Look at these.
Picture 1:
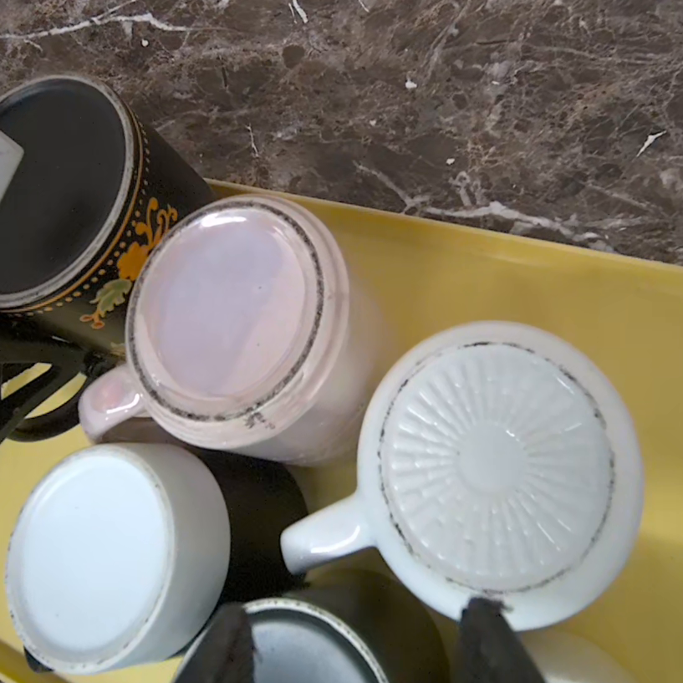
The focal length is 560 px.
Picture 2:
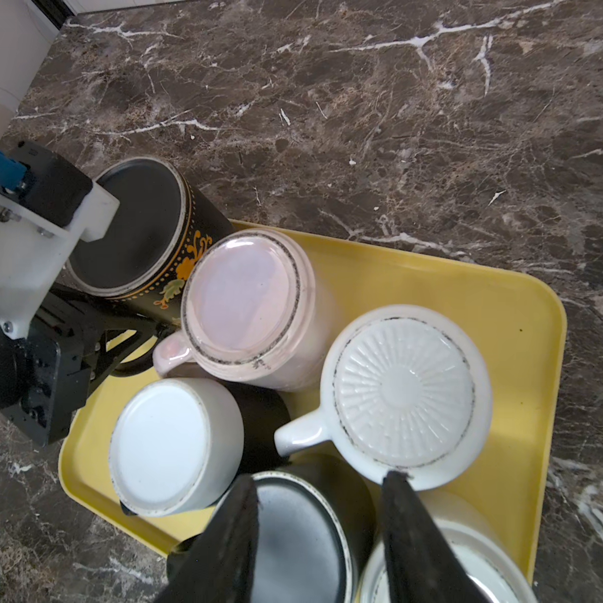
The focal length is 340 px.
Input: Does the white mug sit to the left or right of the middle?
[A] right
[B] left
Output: A
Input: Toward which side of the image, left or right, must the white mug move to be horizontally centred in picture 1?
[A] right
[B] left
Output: B
